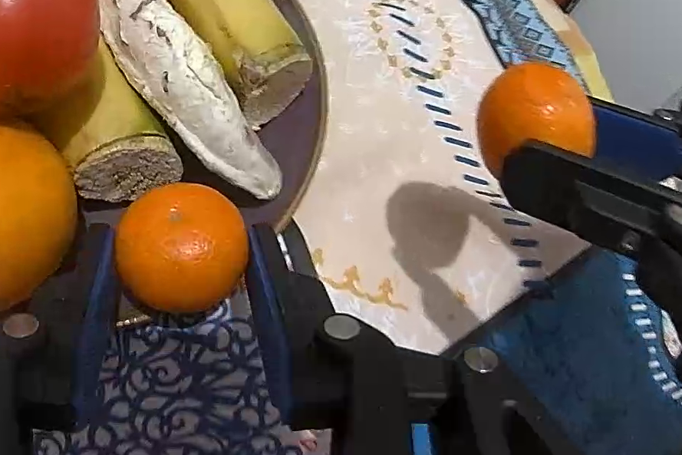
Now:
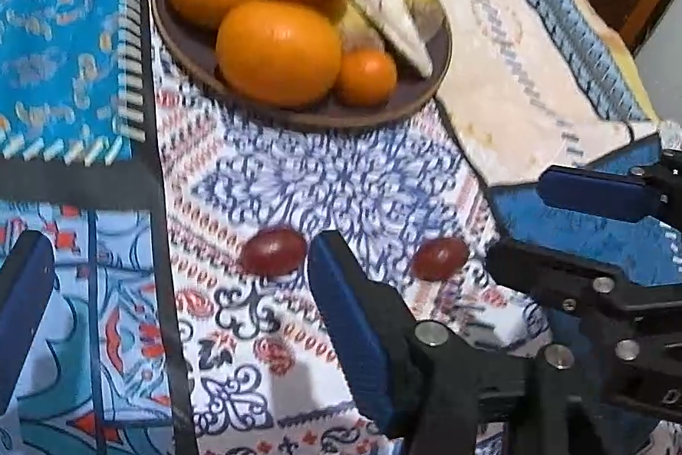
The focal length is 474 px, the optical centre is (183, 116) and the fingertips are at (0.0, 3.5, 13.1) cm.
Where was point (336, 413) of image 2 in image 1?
out of view
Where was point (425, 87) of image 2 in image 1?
[268, 218]
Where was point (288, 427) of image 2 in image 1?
out of view
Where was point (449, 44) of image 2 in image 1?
[323, 109]
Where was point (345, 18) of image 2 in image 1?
[94, 122]
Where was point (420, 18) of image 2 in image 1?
[254, 91]
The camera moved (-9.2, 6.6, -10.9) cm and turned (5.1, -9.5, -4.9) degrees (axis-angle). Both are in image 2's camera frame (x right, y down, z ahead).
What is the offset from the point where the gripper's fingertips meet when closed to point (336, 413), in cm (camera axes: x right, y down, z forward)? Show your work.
Match in image 1: out of view, so can't triangulate
Depth ≈ 14.4 cm
Right of the camera ≈ 5.7 cm
Down from the camera ≈ 11.0 cm
From the fingertips = (right, down, depth) - fingertips = (5.7, 11.0, 14.4) - (0.0, 3.5, 13.1) = (5.7, 7.5, 1.3) cm
Would closing now pinch that exact spot? no
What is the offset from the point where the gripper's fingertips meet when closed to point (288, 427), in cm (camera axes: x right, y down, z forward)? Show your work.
Match in image 1: out of view, so can't triangulate
Depth ≈ 14.2 cm
Right of the camera ≈ 3.8 cm
Down from the camera ≈ 11.3 cm
From the fingertips = (right, down, depth) - fingertips = (3.8, 11.3, 14.2) - (0.0, 3.5, 13.1) = (3.8, 7.8, 1.1) cm
Would closing now pinch that exact spot? no
